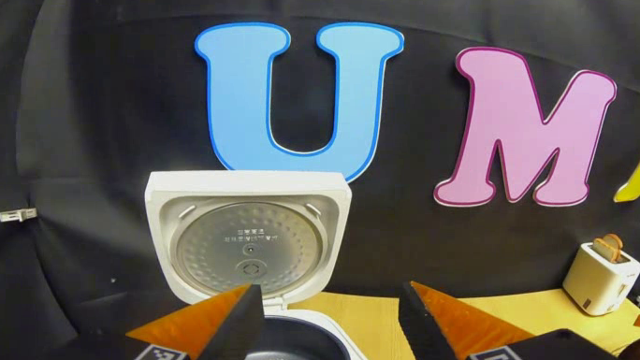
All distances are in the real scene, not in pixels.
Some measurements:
straight-line distance point (257,7) to point (119,118) ... 36.5 cm
point (119,118) depth value ... 49.1 cm
shallower of point (159,291) and point (230,181) ... Point (230,181)
point (209,192) to point (230,181) dist ... 2.8 cm
point (516,83) distance from viewpoint ... 37.0 cm
